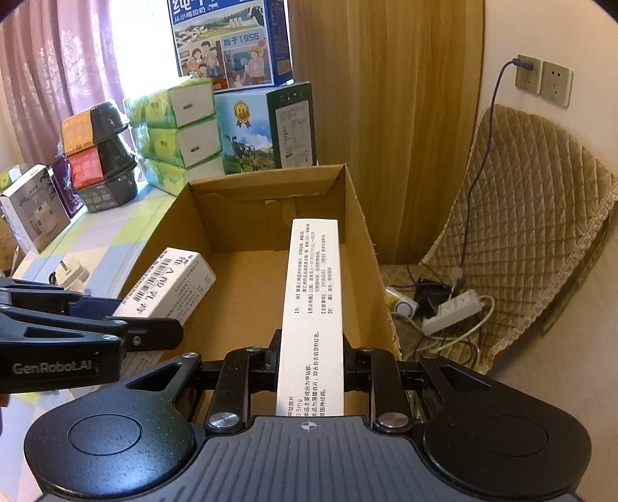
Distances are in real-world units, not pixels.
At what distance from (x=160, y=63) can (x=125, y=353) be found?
1.77 metres

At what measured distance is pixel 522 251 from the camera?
480 mm

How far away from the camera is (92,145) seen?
18.75 inches

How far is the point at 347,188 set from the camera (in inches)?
13.65

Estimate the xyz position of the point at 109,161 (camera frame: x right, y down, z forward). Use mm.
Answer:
(-459, -245, 527)

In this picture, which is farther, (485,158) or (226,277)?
(485,158)

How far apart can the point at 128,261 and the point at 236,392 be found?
1.611 feet

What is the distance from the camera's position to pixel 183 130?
45.4 cm

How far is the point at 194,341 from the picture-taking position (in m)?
0.33

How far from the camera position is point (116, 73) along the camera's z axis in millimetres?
1004

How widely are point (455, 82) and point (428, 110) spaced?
0.12 metres

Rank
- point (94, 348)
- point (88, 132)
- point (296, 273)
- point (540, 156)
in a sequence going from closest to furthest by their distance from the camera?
point (94, 348), point (296, 273), point (540, 156), point (88, 132)

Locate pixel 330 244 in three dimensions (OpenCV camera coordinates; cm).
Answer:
(1.1, -1.0, 13.2)

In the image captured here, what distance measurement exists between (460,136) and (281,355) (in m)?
0.84

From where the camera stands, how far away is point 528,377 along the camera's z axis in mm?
541

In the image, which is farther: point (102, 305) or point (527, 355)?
point (527, 355)

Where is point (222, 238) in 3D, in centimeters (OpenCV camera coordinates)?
(-12.7, -4.2, 42.1)

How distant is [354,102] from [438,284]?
0.52m

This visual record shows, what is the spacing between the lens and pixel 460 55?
0.51 metres

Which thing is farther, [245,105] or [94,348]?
[245,105]

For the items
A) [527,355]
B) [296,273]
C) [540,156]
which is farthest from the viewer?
[527,355]

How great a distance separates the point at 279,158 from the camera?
524mm

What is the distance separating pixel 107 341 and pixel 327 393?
3.35 inches
